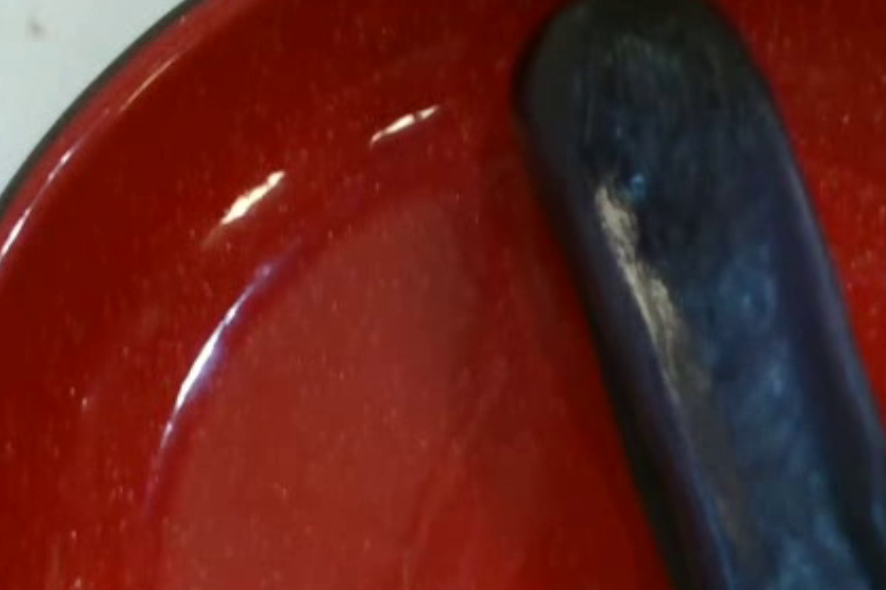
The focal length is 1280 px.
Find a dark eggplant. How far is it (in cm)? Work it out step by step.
Pixel: (745, 430)
Edges: (635, 471), (870, 392)
Size in pixels = √((870 - 635)² + (471 - 392)²) = 248 px
Actual size ≈ 3.9 cm
Distance from the camera = focal length · actual size / size in pixels = 1280 · 3.9 / 248 = 20.1 cm
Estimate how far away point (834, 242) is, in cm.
23.5
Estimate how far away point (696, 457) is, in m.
0.197
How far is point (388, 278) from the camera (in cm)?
24.0
